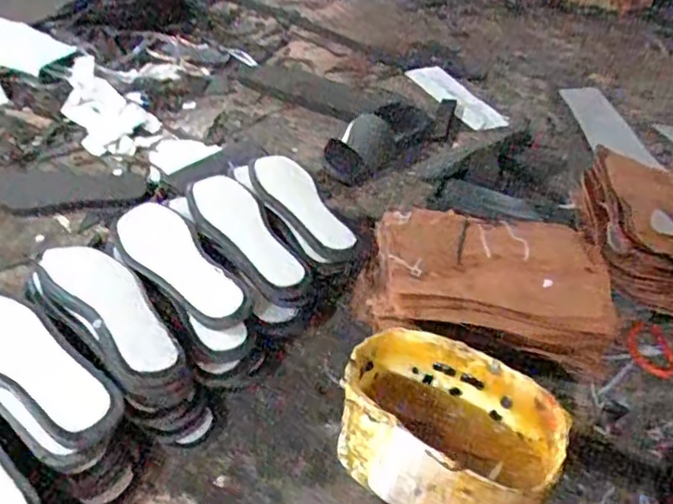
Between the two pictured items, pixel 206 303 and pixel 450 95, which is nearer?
pixel 206 303

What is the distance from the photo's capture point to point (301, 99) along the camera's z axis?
1270 millimetres

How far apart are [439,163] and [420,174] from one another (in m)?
0.049

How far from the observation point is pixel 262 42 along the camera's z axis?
1.480 metres

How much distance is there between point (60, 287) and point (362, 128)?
1.956ft

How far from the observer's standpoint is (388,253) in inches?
29.13

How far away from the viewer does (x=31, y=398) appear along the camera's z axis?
518mm

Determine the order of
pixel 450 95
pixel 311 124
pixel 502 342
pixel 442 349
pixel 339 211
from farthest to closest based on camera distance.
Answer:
1. pixel 450 95
2. pixel 311 124
3. pixel 339 211
4. pixel 502 342
5. pixel 442 349

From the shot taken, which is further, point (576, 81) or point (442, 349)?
point (576, 81)

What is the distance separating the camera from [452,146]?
3.567 feet

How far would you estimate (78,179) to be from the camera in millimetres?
985

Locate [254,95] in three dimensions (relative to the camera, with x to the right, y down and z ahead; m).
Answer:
(-0.170, -0.323, 1.249)

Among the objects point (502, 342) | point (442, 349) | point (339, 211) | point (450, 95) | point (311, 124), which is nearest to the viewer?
point (442, 349)

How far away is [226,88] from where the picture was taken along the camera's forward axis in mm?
1269

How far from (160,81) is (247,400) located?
0.855 metres

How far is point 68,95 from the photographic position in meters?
1.187

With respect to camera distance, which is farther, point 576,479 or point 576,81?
point 576,81

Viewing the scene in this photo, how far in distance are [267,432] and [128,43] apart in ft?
3.501

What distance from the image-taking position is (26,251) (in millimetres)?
853

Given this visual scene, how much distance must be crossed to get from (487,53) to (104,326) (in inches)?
54.37

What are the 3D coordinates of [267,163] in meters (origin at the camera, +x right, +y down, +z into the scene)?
(-0.095, -0.122, 0.830)

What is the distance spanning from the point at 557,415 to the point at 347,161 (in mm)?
618

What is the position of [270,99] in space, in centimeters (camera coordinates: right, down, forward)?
(-13.6, -31.4, 124.3)
